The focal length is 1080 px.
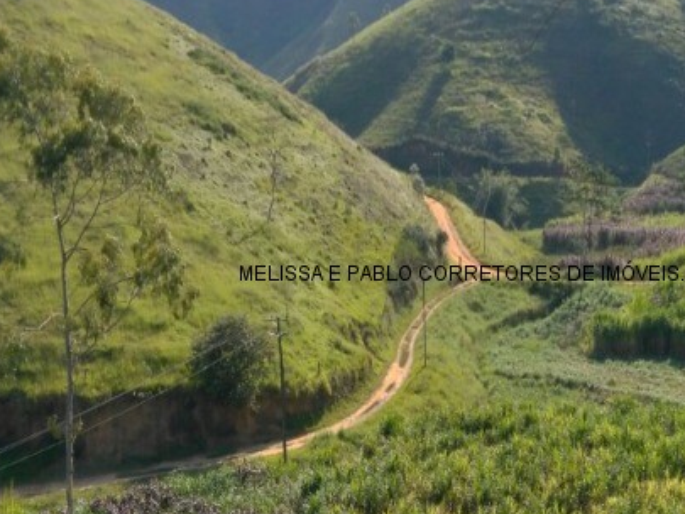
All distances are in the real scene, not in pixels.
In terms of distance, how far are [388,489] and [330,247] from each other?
29.4 metres

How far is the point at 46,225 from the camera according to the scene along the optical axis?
34147 mm

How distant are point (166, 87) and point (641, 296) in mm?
21433

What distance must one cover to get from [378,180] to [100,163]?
31467 millimetres

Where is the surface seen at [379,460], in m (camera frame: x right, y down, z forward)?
(0.48, 2.67, 14.08)

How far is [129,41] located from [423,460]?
39.3m

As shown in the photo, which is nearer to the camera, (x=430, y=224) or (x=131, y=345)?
(x=131, y=345)

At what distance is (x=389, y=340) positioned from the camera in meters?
38.3

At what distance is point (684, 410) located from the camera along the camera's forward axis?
15.4m

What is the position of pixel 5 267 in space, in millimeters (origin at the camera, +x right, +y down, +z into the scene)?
(-9089, 337, 30776)

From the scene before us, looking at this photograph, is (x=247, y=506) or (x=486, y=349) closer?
(x=247, y=506)

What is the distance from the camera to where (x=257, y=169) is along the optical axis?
44.3 m

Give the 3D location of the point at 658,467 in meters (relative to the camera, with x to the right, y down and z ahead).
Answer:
(3.49, 2.33, 11.58)

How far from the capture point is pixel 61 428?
83.6 feet

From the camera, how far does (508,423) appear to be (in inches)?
573

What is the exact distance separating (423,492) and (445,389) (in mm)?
21776

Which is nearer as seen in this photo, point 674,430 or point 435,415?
point 674,430

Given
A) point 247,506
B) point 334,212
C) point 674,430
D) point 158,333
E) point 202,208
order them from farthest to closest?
point 334,212 > point 202,208 > point 158,333 > point 247,506 > point 674,430

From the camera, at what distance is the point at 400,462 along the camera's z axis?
1347 centimetres

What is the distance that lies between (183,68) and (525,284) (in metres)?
18.5

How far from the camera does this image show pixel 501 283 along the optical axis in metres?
50.5

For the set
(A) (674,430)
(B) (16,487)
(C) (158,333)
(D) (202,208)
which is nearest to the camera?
(A) (674,430)

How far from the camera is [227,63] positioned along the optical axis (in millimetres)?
54948
